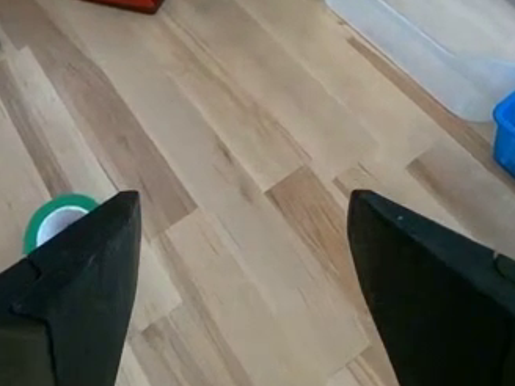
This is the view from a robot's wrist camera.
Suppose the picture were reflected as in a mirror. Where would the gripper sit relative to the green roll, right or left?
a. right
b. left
b
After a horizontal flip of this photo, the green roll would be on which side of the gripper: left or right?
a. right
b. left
a
